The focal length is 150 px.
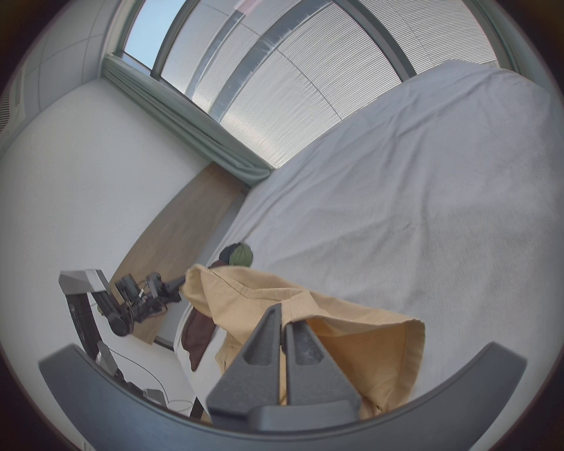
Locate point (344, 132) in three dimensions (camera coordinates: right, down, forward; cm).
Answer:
(32.1, -47.4, 67.0)

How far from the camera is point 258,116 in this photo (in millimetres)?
1039

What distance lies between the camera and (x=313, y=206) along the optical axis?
452mm

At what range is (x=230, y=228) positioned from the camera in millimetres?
1079

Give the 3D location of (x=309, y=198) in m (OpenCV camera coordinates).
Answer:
(0.094, -0.089, 0.500)

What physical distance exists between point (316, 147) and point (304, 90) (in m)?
0.49

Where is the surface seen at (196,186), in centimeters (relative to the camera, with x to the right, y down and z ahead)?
(-70.2, -32.1, 114.0)

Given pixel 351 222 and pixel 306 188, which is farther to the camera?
pixel 306 188

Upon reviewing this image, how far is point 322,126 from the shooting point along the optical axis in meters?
1.00

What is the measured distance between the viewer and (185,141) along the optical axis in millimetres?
1194

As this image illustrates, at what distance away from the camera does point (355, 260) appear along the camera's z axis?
24.2 cm

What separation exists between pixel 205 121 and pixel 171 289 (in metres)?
1.29

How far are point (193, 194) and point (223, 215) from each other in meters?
0.30

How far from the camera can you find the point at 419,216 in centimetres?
18.7

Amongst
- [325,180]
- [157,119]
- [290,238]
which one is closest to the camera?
[290,238]

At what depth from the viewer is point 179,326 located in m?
0.64

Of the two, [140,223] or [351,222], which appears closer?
[351,222]

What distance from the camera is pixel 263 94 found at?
91.0 centimetres

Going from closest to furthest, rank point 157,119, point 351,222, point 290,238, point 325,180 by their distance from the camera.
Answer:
point 351,222, point 290,238, point 325,180, point 157,119

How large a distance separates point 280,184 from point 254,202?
270 millimetres

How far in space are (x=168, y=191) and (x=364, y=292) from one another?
134.6 cm

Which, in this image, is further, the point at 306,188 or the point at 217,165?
the point at 217,165

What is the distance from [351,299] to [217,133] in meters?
1.40
